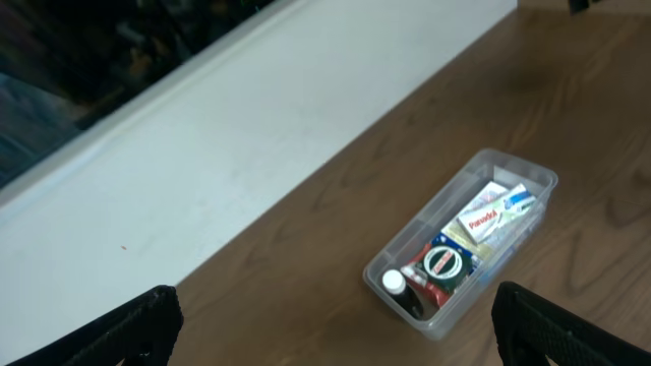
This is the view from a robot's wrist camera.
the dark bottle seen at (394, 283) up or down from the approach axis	down
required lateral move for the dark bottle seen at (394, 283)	right
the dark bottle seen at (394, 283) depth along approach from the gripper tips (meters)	0.29
